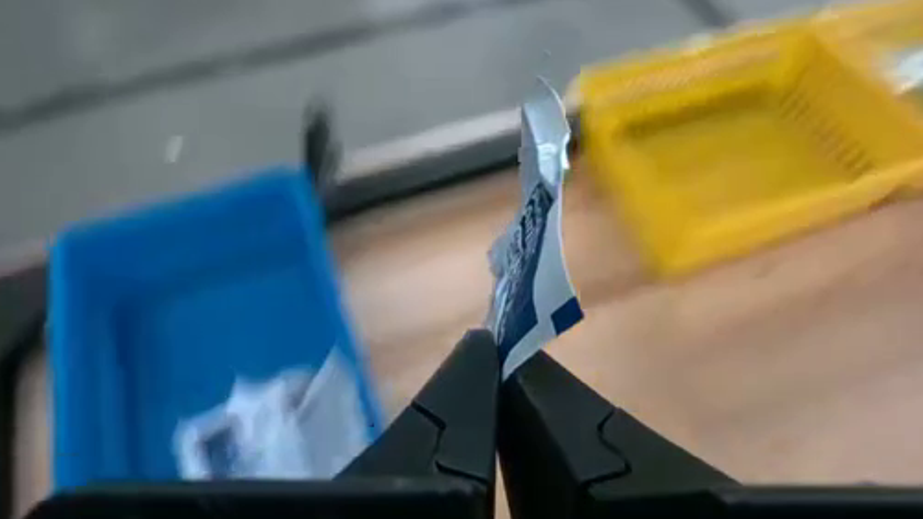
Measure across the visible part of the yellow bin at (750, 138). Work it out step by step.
Actual size: about 15.3 cm
Opposite edges: (601, 181), (887, 89)
Size in pixels = sqrt((887 - 601)^2 + (181 - 89)^2) = 300 px
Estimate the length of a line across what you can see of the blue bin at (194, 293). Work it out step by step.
Actual size: about 11.2 cm
Opposite edges: (50, 360), (338, 302)
Size in pixels = sqrt((338 - 50)^2 + (360 - 302)^2) = 294 px
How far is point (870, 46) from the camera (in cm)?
35.3
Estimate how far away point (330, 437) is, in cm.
25.2
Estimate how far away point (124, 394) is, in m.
0.264
